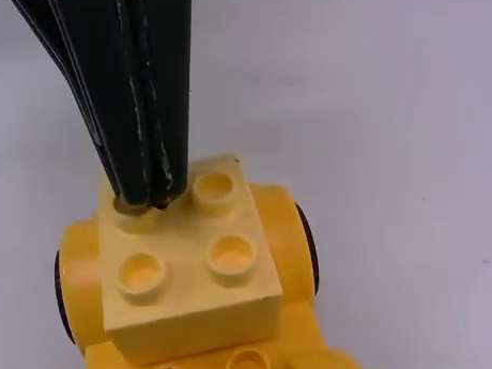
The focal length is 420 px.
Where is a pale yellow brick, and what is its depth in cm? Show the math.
Location: (185, 266)
Edges: (101, 279), (268, 241)
Apparent size = √((268 − 101)² + (279 − 241)²) = 171 px
Physical size ≈ 3.3 cm
Distance = focal length × physical size / apparent size = 420 × 3.3 / 171 = 8.1 cm
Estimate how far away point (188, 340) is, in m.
0.084
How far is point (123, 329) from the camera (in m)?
0.077
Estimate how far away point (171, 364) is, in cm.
8.9
